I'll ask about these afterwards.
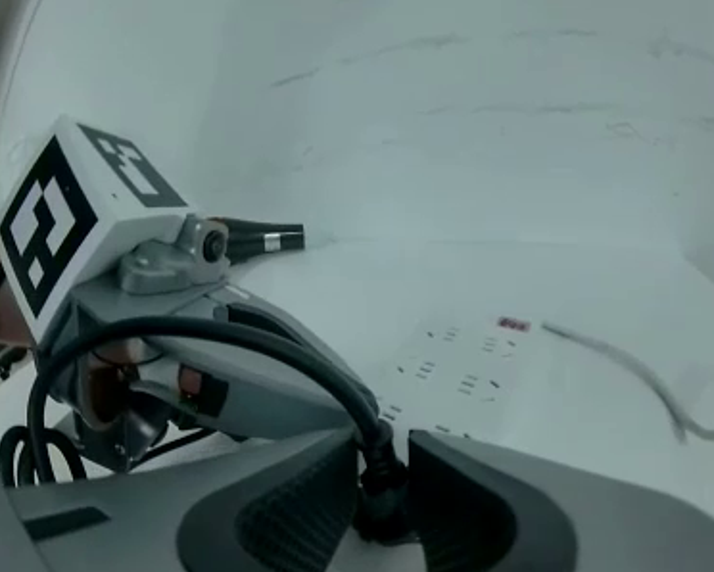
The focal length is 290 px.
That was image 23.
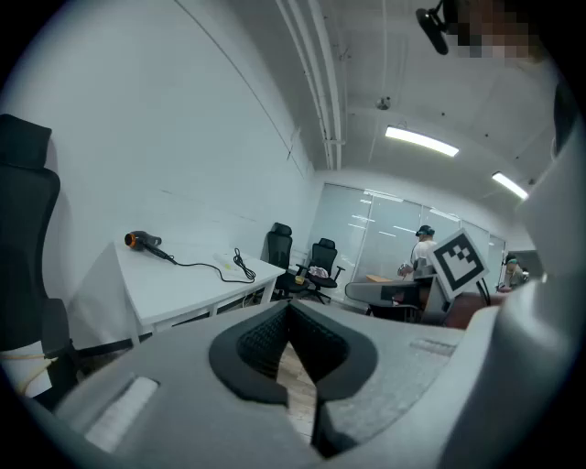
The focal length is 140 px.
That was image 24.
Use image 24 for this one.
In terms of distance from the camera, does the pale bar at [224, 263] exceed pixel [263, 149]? no
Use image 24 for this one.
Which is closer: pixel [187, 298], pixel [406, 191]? pixel [187, 298]
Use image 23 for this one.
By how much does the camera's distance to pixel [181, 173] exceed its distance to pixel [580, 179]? 34.7 centimetres
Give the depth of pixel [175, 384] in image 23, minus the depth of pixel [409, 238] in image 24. -227.0 centimetres
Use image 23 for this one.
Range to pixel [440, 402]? 15.2 centimetres
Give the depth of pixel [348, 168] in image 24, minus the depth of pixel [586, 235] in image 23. 256.2 centimetres
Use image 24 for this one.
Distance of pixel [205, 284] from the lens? 45.8 centimetres
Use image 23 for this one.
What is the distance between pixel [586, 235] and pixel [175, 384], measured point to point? 51.0 centimetres
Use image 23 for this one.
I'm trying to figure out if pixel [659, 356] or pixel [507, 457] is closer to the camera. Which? pixel [507, 457]
